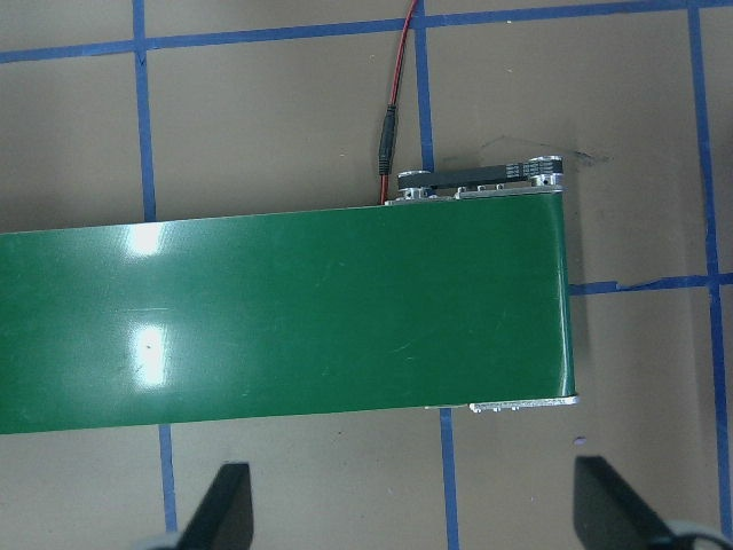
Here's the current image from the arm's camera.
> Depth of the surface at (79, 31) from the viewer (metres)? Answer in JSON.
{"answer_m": 0.455}
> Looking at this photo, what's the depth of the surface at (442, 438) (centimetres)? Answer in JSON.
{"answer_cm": 45.7}
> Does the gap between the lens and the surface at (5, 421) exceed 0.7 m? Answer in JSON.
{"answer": false}
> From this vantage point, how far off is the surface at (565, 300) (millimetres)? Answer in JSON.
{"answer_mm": 389}
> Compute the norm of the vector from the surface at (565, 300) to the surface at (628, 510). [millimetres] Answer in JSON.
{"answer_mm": 288}
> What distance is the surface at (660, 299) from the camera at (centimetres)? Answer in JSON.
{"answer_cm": 45.5}
